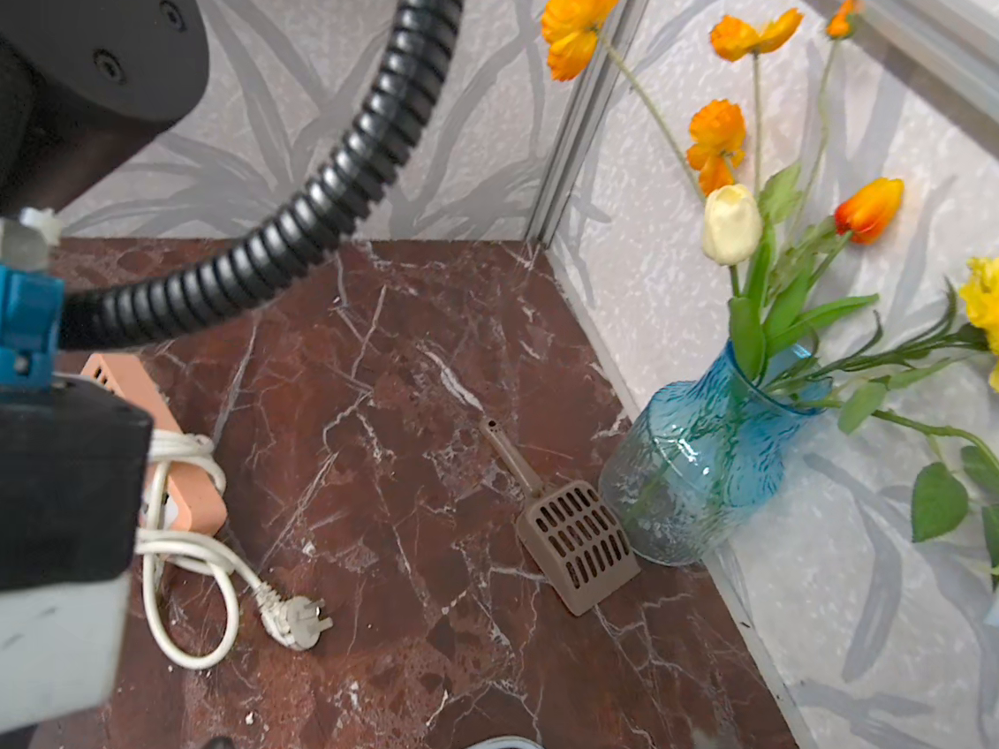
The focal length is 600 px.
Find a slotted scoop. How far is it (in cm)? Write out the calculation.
Position in the image: (570, 530)
Endpoints: (491, 419), (612, 592)
Apparent size = √((612 - 491)² + (592 - 419)²) = 211 px
Real size ≈ 19.1 cm
Distance = focal length × real size / apparent size = 600 × 19.1 / 211 = 54.3 cm
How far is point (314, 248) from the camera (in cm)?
8.8
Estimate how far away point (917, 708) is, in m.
0.436
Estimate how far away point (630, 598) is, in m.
0.529
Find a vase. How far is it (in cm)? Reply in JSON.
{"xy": [693, 471], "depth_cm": 48.1}
